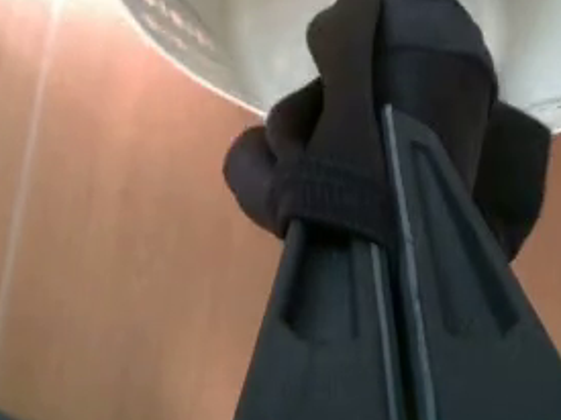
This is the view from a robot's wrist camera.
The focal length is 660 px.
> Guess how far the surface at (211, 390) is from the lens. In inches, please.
28.3 inches.
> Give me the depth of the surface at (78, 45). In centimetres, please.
76.3 centimetres.
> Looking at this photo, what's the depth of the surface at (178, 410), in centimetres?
72.1 centimetres.
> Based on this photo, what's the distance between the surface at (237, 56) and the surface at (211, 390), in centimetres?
35.6 centimetres.
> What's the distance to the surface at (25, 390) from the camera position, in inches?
28.9 inches.
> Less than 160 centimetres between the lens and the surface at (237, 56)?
Yep.
